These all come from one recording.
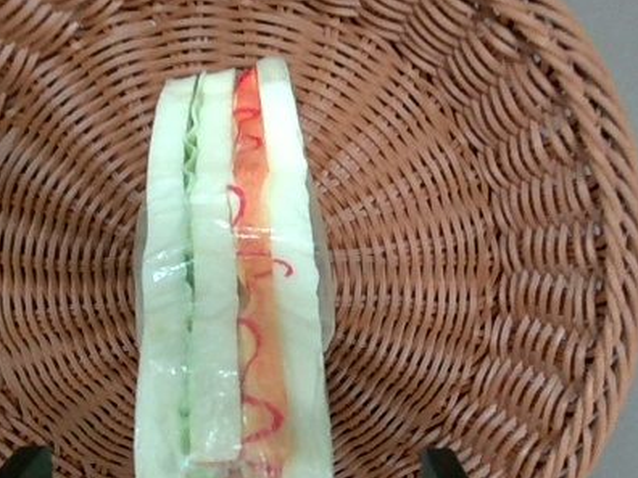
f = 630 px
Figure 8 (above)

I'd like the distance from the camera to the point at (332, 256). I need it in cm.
~25.1 centimeters
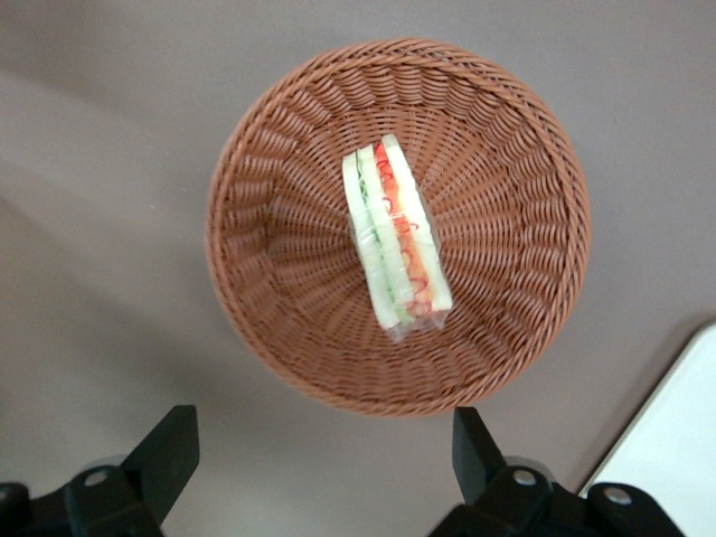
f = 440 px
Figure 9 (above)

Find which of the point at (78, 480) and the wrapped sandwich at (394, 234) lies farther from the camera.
the wrapped sandwich at (394, 234)
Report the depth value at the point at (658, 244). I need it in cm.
~36.8 centimeters
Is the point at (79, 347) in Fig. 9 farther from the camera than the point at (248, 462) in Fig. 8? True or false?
true
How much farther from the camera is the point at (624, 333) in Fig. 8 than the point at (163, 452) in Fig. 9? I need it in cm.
9.7 centimeters
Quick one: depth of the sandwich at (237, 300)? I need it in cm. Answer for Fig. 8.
~15.7 centimeters
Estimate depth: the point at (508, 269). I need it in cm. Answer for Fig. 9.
~36.8 centimeters
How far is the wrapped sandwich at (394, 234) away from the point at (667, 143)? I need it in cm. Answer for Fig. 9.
~24.8 centimeters
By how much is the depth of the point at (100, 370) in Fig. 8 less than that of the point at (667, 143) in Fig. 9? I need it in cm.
9.0 centimeters
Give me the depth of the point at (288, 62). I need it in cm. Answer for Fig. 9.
~35.5 centimeters
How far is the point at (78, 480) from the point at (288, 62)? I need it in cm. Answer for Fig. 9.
~33.7 centimeters
